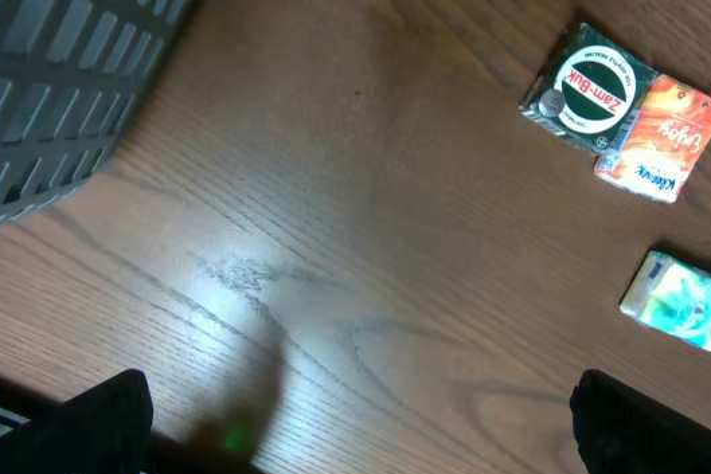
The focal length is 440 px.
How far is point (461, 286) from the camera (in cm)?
34.1
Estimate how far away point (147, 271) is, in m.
0.331
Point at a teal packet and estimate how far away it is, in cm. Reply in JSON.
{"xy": [682, 301], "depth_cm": 31.8}
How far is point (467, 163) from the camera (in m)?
0.320
